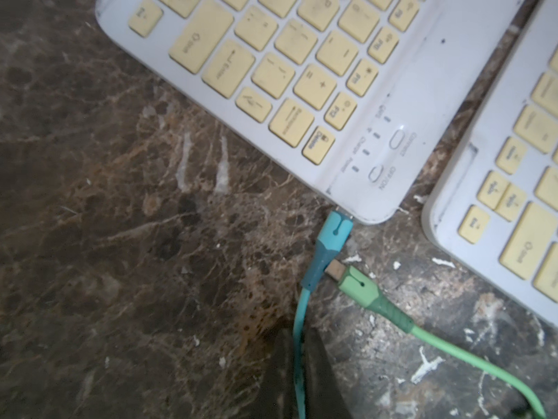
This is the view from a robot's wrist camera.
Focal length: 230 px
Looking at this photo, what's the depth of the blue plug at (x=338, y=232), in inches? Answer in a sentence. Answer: In this image, the depth of the blue plug at (x=338, y=232) is roughly 3.6 in.
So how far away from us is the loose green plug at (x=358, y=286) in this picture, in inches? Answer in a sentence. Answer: The loose green plug at (x=358, y=286) has a depth from the camera of 3.5 in.
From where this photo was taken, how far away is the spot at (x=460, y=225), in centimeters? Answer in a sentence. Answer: The spot at (x=460, y=225) has a depth from the camera of 9.3 cm.
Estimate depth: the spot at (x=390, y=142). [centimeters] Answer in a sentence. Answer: The range from the camera to the spot at (x=390, y=142) is 9.6 cm.
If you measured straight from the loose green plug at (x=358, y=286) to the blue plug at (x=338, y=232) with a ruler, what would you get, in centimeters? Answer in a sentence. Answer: The distance separating the loose green plug at (x=358, y=286) and the blue plug at (x=338, y=232) is roughly 2.1 cm.
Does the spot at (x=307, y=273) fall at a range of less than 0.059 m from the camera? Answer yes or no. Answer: No
